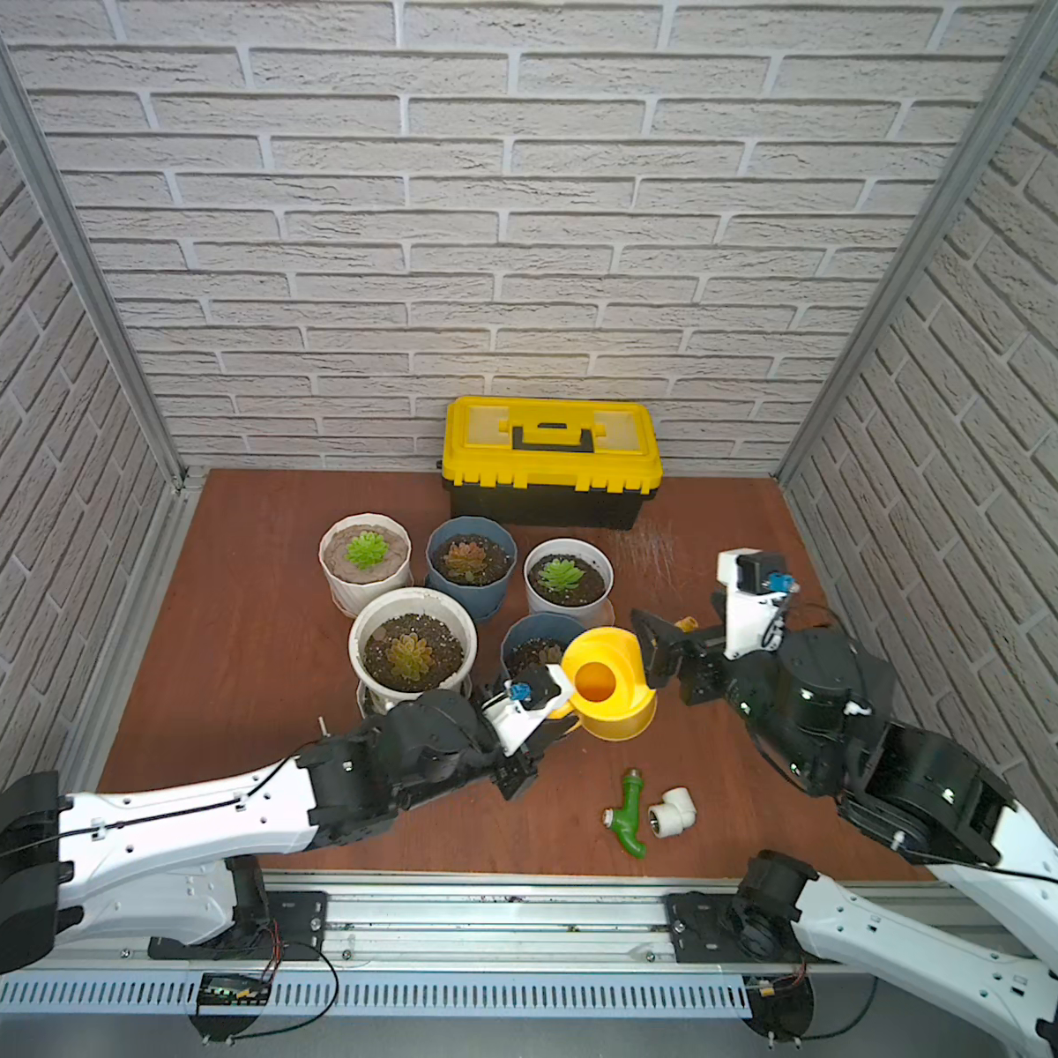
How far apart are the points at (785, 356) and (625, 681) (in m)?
0.735
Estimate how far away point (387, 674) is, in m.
0.857
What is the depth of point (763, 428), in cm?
118.5
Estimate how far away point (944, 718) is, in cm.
86.8
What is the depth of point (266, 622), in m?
1.022
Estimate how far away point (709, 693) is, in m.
0.571
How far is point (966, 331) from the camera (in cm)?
83.5
